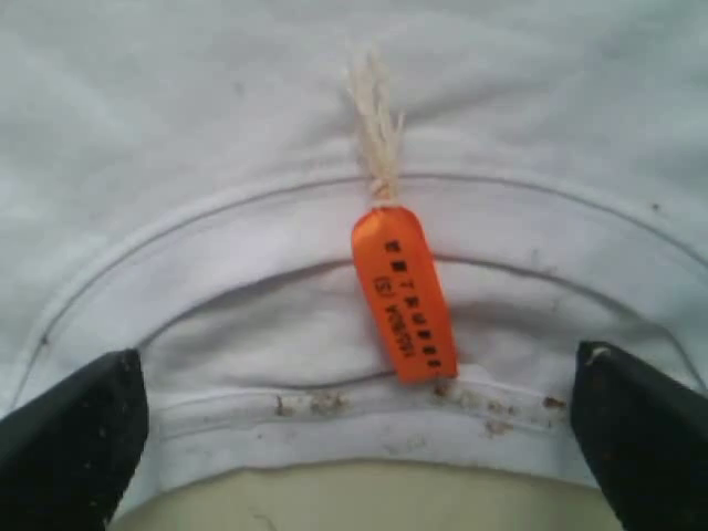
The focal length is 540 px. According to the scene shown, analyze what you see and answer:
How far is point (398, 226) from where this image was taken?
0.101 metres

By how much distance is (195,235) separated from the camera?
12.0 centimetres

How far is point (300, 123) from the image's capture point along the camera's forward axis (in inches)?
4.44

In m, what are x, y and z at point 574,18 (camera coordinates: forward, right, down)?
(0.106, 0.043, -0.043)

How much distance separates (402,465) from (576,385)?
5.1 centimetres

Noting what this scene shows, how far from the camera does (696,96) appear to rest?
0.110m

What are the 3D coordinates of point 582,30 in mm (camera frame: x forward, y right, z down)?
(106, 45, -41)

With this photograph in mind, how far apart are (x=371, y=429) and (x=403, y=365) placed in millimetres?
28

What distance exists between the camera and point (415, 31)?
10.7 cm

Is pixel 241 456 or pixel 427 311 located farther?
pixel 241 456

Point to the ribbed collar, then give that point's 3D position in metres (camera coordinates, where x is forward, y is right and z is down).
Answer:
(277,416), at (0.135, -0.018, 0.043)

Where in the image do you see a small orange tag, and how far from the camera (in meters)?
(404, 293), 0.108 meters

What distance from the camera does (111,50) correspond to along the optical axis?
4.30 inches

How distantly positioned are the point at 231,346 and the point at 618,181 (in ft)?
0.306

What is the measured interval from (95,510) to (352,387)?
2.26 inches

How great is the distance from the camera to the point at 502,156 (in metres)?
0.114

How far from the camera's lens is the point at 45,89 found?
112mm

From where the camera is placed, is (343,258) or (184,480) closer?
(343,258)
